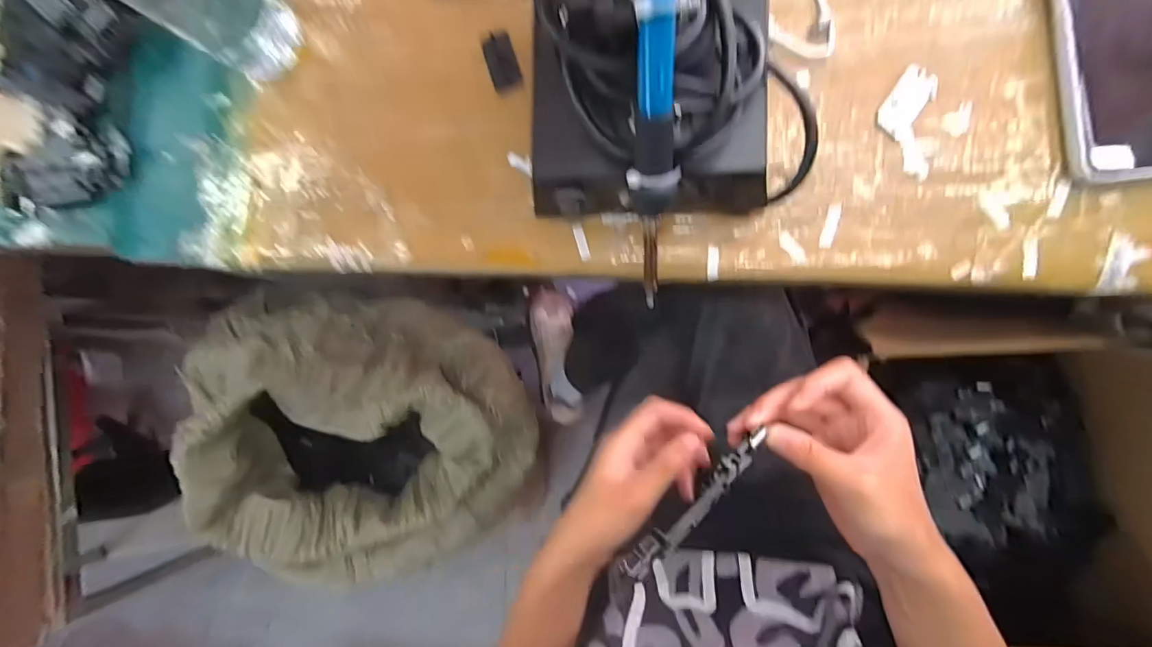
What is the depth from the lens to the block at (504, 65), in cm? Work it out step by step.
Edges: (491, 32), (510, 89)
True size across the line of sight ≈ 4.0 cm
Size in the image = √((510 - 491)² + (89 - 32)²) = 60 px
Focal length ≈ 490 px
Distance from the camera = focal length · true size / size in the image = 490 · 4.0 / 60 = 32.7 cm
